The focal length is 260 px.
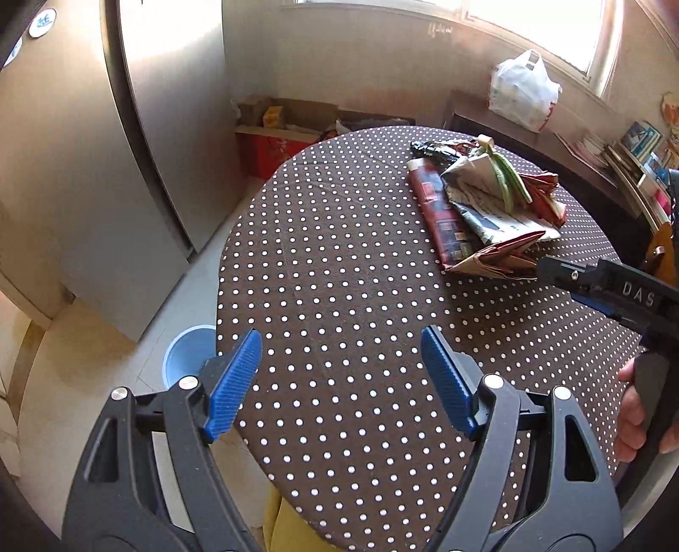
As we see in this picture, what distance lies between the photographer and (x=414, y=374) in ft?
0.51

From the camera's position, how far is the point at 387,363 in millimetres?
160

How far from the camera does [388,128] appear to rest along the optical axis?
36.4 cm

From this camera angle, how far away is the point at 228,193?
3.651 feet

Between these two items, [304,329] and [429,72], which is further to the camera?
[429,72]

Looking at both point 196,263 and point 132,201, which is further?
point 196,263

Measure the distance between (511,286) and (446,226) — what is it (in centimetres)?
8.4

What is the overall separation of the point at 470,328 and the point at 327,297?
0.11 m

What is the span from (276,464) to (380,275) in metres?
0.15

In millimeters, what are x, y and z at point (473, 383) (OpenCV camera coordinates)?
(44, 40, 72)

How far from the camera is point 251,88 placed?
45.71 inches

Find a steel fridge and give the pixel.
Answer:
(106, 148)

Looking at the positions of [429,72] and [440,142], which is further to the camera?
[429,72]

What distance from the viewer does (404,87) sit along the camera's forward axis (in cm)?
95.9

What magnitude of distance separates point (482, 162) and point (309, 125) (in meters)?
1.25

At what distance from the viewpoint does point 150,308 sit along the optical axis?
79.1 cm

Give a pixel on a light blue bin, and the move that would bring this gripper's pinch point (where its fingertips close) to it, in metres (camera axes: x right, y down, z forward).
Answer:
(186, 352), offset (-0.432, 0.220, 0.478)

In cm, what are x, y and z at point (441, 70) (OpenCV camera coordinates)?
(42.7, -81.5, 83.5)

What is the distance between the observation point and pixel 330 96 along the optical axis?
1116 millimetres

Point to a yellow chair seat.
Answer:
(293, 530)
